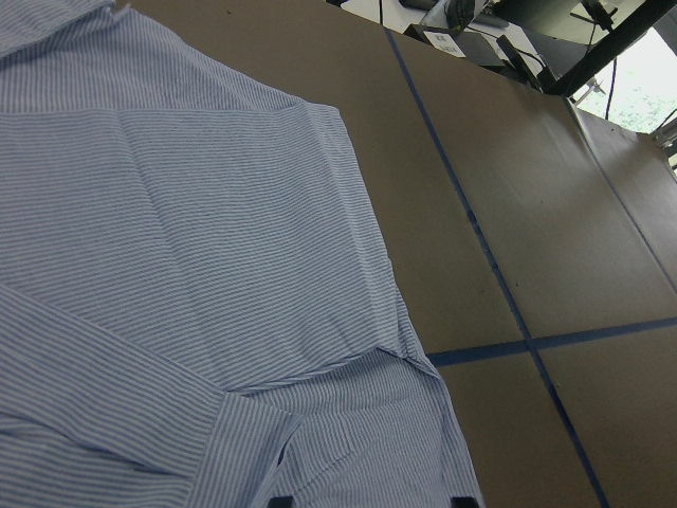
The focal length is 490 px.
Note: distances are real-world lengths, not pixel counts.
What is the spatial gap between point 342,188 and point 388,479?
0.207 metres

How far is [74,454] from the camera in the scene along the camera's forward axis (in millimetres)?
195

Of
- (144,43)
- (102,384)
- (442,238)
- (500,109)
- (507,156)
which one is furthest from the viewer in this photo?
(500,109)

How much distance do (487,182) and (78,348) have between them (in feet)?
1.407

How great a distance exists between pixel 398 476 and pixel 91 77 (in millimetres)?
300

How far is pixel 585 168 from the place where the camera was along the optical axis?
0.724 m

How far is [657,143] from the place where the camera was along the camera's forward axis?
3.446 ft

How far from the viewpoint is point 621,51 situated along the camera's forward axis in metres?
0.868

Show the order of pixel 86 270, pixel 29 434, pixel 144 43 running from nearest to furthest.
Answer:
pixel 29 434
pixel 86 270
pixel 144 43

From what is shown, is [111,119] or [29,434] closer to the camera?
[29,434]

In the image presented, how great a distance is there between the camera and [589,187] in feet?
2.269

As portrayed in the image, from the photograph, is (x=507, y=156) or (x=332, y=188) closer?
(x=332, y=188)

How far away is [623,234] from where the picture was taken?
675 mm

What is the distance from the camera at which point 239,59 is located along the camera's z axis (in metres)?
0.395

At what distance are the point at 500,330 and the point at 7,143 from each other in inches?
14.20

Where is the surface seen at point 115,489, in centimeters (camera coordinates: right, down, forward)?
(-8.9, 9.3, 19.6)

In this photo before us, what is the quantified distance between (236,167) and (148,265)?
9.9cm

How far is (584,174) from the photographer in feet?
2.332

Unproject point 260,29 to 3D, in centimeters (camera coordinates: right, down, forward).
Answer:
(-6.9, -20.0, 43.3)

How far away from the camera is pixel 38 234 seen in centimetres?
23.6

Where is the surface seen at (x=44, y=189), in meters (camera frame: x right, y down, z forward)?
(-0.149, -0.034, 0.249)

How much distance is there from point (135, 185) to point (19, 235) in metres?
0.067

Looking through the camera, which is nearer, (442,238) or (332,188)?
(332,188)
